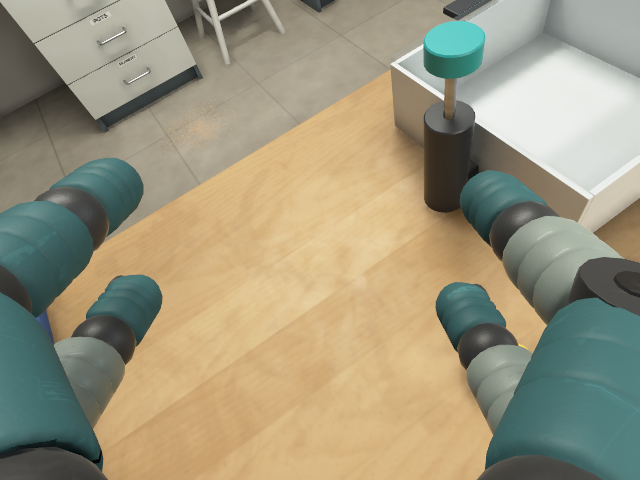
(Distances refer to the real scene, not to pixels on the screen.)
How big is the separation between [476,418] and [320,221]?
250 millimetres

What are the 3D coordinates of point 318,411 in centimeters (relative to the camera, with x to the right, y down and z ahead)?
(-0.1, 15.0, 38.3)

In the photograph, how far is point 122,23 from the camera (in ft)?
5.52

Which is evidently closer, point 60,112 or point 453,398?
point 453,398

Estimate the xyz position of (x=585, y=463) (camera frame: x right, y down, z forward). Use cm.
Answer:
(2.7, 2.3, 4.5)

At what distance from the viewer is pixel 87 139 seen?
194.4 cm

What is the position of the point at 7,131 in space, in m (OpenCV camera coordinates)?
(-1.500, -0.521, 2.105)

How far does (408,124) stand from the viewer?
0.52 m

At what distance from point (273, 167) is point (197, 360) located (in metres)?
0.25

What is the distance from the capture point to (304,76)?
188.2 centimetres

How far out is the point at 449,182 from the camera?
42.6cm

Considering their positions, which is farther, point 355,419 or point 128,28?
point 128,28

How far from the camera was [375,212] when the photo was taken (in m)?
0.49

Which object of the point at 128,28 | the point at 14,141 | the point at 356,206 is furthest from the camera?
the point at 14,141

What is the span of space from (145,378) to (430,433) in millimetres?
273

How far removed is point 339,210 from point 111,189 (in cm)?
40.1

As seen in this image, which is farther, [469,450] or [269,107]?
[269,107]

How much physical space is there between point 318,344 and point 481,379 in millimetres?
317

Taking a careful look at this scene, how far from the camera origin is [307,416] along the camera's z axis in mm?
382

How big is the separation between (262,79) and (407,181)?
5.266 feet

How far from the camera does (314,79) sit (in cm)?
185.8

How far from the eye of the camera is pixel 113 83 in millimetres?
1809

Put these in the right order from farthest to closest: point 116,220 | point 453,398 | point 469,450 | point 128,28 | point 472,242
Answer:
point 128,28 > point 472,242 > point 453,398 > point 469,450 > point 116,220
